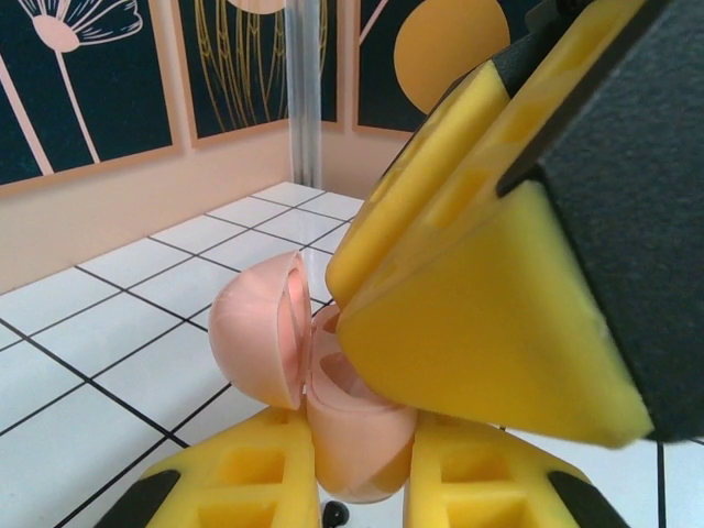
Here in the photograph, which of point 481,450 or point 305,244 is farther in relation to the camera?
point 305,244

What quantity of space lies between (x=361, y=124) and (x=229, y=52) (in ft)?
0.794

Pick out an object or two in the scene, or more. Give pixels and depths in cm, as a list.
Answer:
- charging case (358, 424): 7.3 cm

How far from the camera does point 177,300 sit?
456 millimetres

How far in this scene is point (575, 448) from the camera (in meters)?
0.304

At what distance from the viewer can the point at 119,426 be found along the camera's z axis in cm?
31.3

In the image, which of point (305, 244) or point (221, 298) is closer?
point (221, 298)

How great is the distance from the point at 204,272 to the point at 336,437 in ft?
1.537

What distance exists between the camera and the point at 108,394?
340 millimetres

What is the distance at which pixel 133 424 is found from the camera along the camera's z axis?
0.315m

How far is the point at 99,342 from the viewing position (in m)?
0.394

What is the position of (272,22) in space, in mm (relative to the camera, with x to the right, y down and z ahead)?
(-124, -389, 689)

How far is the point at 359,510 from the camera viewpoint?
262mm

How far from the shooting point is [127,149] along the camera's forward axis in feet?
1.768

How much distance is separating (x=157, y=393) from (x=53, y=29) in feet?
1.271

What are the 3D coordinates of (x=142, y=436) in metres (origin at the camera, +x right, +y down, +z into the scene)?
(-0.147, 0.120, 0.306)

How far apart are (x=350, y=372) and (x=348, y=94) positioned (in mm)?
738

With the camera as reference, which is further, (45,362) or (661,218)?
(45,362)
